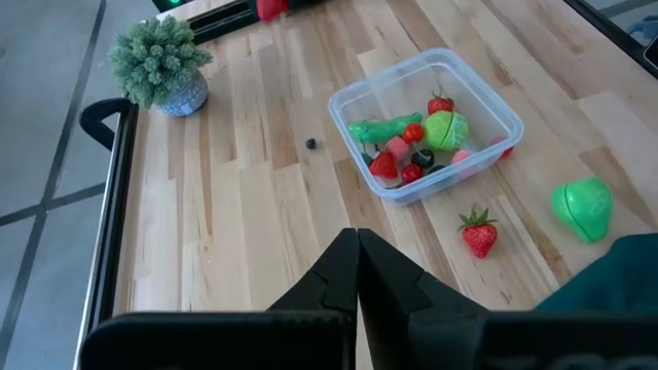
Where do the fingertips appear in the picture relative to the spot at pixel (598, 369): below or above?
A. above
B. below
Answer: A. above
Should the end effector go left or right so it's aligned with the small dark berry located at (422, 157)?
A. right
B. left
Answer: A. right
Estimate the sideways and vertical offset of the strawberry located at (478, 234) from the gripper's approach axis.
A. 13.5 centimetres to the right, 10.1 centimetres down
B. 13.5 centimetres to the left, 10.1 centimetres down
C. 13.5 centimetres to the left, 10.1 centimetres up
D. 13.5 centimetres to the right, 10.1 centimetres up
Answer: A. 13.5 centimetres to the right, 10.1 centimetres down
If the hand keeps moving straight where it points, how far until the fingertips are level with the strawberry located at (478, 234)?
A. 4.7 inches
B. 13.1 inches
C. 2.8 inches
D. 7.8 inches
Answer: D. 7.8 inches
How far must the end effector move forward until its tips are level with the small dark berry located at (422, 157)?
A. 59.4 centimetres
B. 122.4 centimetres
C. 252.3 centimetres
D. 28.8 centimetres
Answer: D. 28.8 centimetres
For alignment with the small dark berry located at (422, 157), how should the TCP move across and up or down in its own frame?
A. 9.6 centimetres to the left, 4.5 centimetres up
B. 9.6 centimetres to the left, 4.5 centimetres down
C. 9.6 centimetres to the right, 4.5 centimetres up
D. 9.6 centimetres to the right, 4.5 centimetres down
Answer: D. 9.6 centimetres to the right, 4.5 centimetres down
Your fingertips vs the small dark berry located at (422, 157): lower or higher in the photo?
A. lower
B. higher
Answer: A. lower
